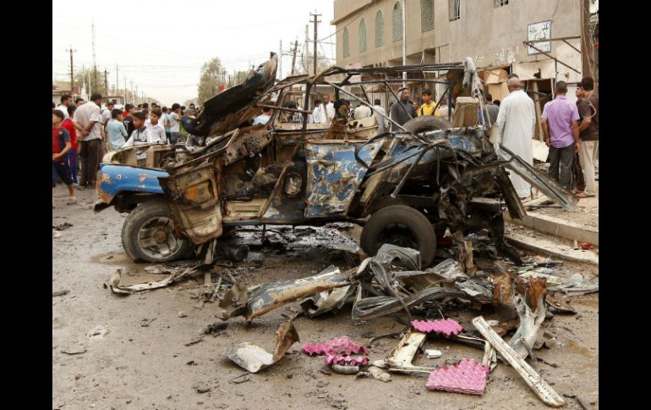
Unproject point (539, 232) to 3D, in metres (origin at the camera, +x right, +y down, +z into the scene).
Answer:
(2.90, 0.37, 8.37)

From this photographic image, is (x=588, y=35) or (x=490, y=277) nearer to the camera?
(x=490, y=277)

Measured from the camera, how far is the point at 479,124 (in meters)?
7.48

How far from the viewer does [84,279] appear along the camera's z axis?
6895 mm

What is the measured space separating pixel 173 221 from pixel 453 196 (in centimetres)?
317

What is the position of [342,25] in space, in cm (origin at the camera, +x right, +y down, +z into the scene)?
(128, -1326, 4578)

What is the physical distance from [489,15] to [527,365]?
1967 centimetres

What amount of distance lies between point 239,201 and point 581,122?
18.5ft

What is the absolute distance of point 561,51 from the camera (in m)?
17.7

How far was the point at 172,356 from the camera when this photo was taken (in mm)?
4664

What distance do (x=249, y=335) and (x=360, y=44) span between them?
38.6m

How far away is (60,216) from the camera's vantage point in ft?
35.6

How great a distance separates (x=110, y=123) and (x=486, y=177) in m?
9.93

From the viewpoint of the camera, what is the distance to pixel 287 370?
14.3ft

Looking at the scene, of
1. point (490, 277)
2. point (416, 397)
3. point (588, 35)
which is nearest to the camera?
point (416, 397)

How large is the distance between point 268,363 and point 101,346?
1.50m

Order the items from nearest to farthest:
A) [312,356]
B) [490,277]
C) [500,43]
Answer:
[312,356] → [490,277] → [500,43]

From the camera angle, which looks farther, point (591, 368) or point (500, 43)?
point (500, 43)

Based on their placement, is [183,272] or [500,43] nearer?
[183,272]

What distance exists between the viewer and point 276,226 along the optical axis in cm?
965

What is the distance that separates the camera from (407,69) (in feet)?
24.1

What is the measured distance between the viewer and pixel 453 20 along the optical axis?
2502 cm

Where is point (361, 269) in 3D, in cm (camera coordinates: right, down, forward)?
(31, 56, 539)
